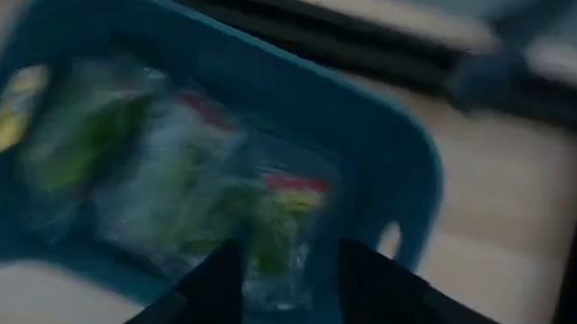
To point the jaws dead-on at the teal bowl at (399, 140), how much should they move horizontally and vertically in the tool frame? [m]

0.045 meters right / 0.024 meters up.

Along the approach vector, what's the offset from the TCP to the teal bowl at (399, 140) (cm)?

Approx. 3.7 centimeters.

